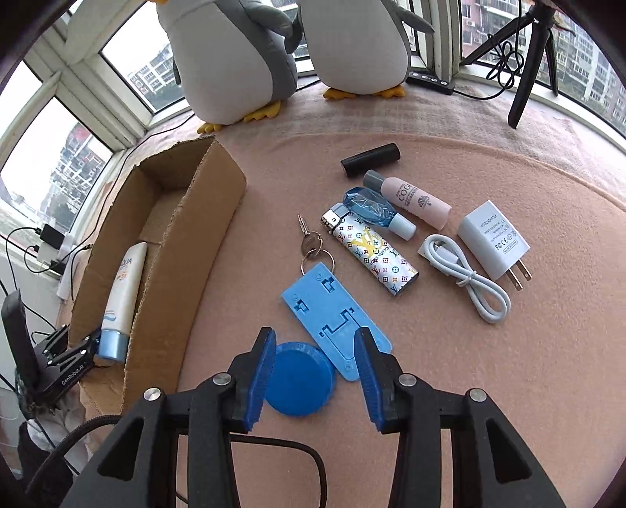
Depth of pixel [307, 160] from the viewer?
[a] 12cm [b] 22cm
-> [b] 22cm
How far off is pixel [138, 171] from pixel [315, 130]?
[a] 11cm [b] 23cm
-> [b] 23cm
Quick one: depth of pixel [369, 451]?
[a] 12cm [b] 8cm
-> [a] 12cm
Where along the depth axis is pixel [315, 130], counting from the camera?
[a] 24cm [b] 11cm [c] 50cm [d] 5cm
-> [a] 24cm
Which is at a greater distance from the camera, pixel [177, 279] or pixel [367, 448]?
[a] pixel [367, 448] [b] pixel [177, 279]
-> [b] pixel [177, 279]
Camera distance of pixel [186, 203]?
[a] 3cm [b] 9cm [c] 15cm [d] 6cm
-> [c] 15cm
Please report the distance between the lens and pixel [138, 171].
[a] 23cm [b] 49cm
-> [a] 23cm
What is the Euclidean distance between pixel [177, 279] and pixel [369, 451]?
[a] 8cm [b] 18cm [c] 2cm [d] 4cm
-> [b] 18cm
